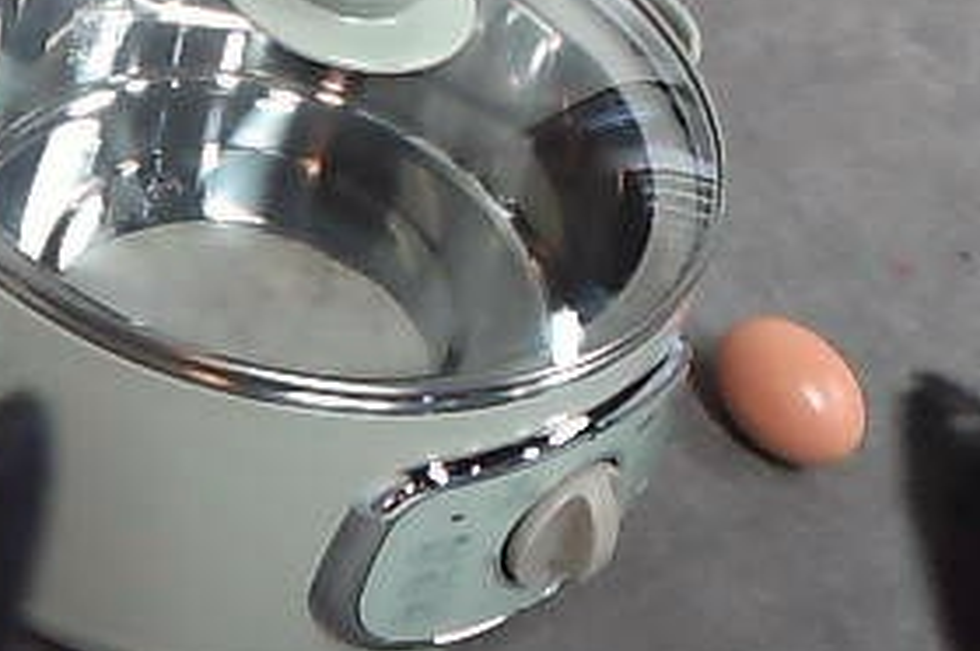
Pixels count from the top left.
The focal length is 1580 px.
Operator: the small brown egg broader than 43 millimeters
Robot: Yes
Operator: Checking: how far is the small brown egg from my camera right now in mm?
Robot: 559 millimeters
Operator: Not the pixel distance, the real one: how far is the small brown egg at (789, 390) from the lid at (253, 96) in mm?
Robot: 214 millimeters
